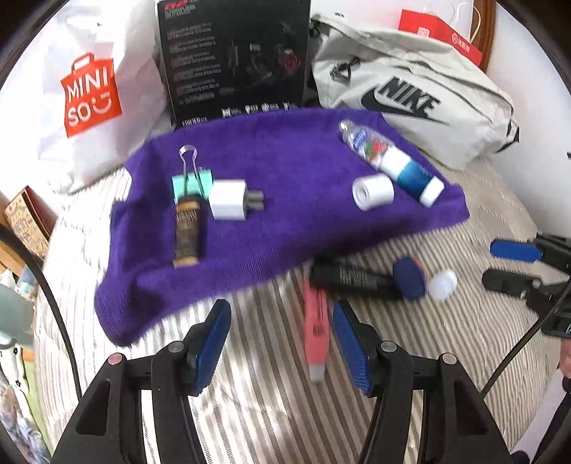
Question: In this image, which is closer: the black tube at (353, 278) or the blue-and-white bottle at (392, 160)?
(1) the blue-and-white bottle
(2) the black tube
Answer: 2

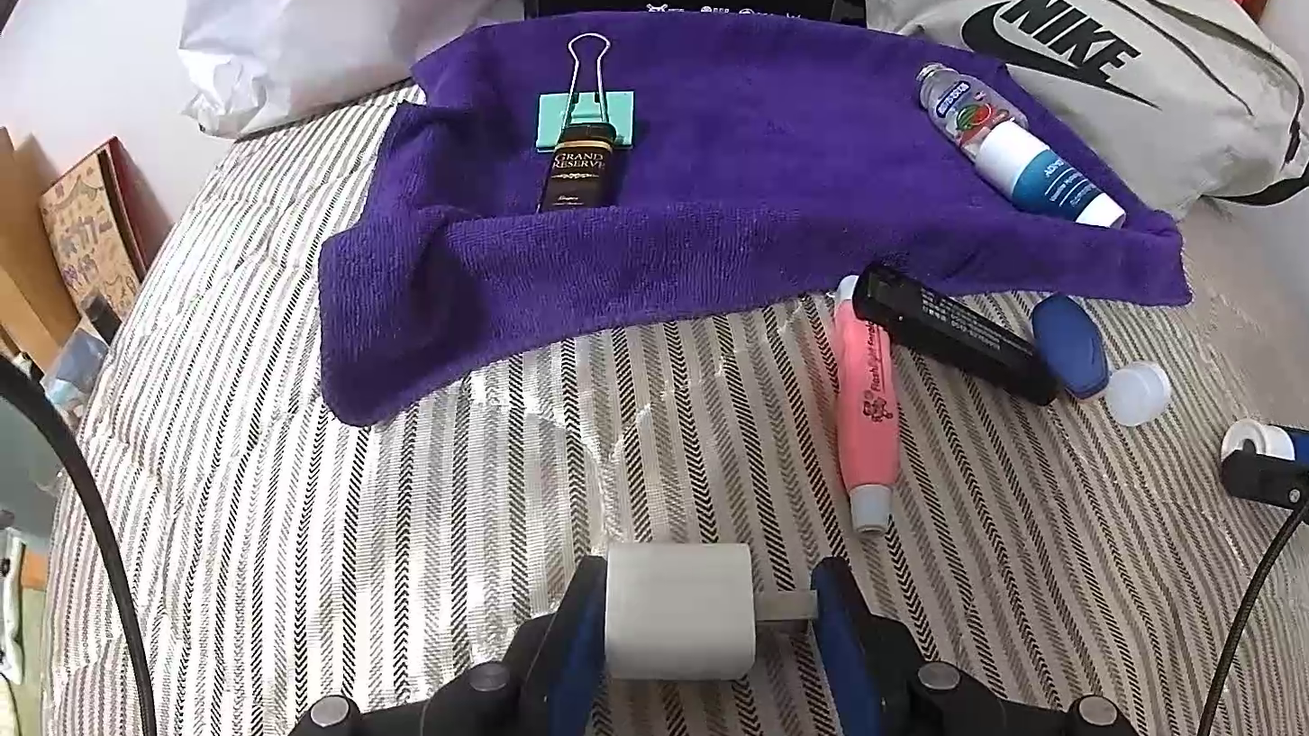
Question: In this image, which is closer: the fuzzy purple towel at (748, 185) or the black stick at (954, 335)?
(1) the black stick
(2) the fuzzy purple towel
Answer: 1

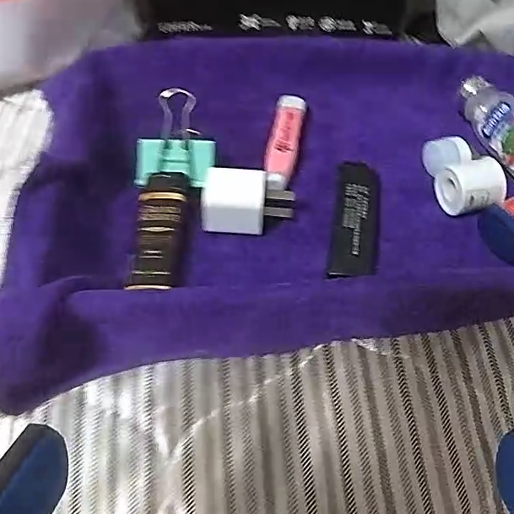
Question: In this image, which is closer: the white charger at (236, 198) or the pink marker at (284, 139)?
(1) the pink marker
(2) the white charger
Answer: 2

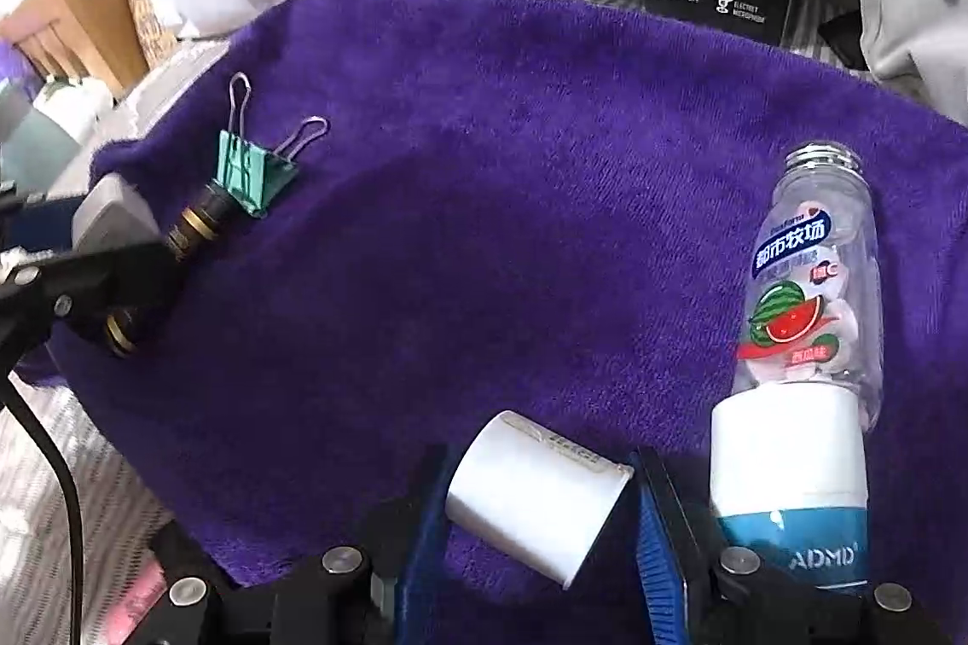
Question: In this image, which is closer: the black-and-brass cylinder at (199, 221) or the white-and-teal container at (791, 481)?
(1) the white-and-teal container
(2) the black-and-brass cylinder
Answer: 1

